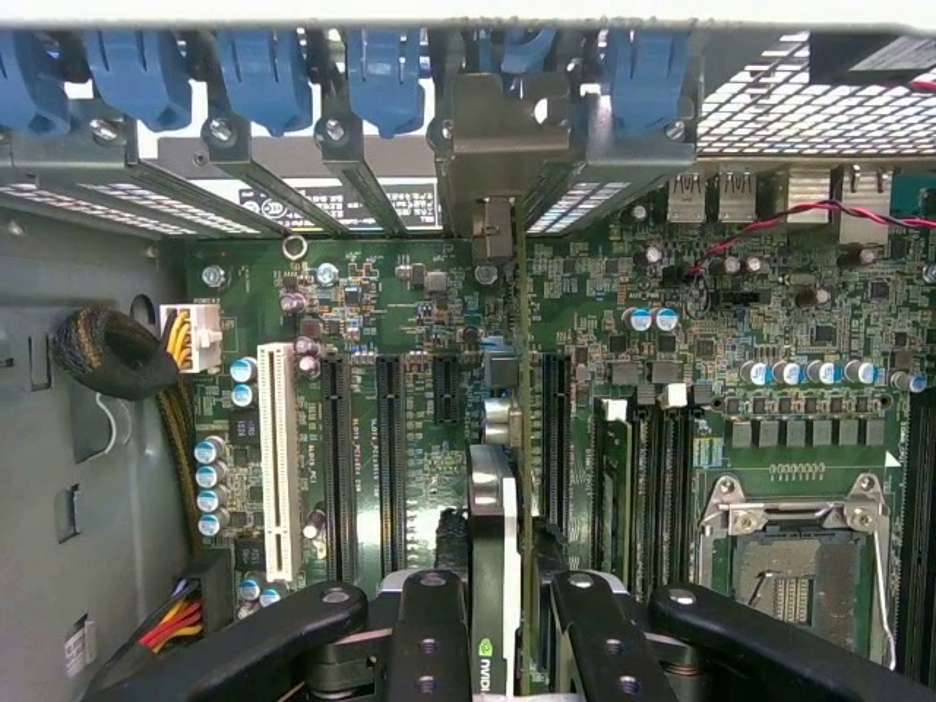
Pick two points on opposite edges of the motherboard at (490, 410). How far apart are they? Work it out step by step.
Physical size ≈ 27.3 cm
Opposite edges: (195, 389), (907, 442)
Size in the image = √((907 - 195)² + (442 - 389)²) = 714 px
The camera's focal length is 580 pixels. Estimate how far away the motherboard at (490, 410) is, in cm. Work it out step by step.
Distance from the camera = focal length × physical size / size in the image = 580 × 27.3 / 714 = 22.2 cm
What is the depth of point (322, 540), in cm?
21.7
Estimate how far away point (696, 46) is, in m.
0.10
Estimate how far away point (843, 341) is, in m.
0.22
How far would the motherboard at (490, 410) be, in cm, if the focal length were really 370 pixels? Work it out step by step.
Distance from the camera = focal length × physical size / size in the image = 370 × 27.3 / 714 = 14.1 cm
